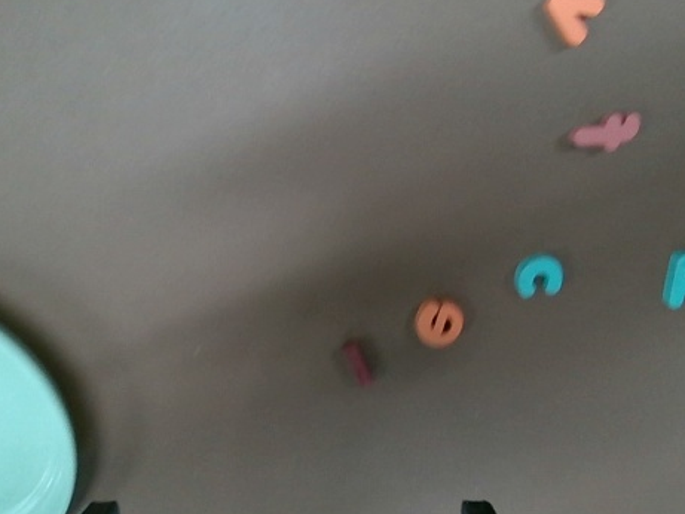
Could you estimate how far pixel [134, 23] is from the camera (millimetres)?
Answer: It's roughly 270 millimetres from the lens.
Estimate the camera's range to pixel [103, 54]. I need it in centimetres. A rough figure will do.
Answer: About 27 centimetres.
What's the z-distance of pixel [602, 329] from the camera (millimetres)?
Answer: Close to 335 millimetres.
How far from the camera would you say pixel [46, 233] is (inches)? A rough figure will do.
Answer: It's about 12 inches away.
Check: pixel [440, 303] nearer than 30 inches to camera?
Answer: Yep
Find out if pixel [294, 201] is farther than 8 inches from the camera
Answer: Yep
